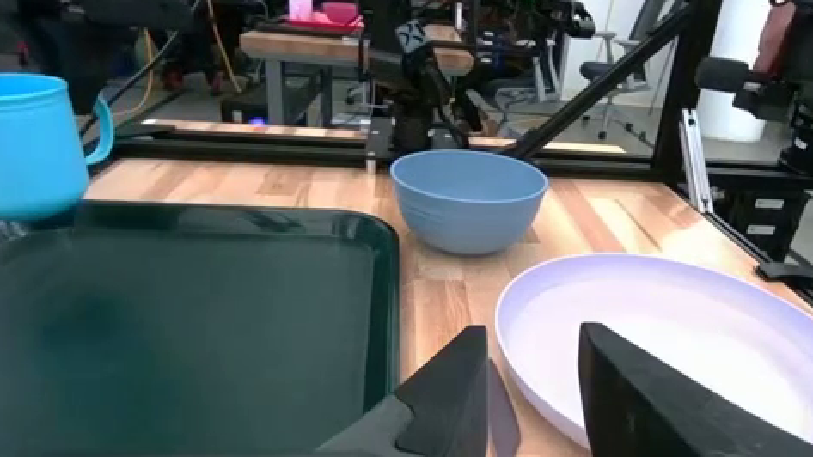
(1) What's the camera depth reading for the tray located at (162,332)?
Solution: 0.379 meters
(2) What's the camera depth reading for the light blue cup located at (12,164)?
Solution: 0.374 meters
(3) Lateral offset direction of the light blue cup located at (12,164) relative to the TCP: left or right?
Solution: left
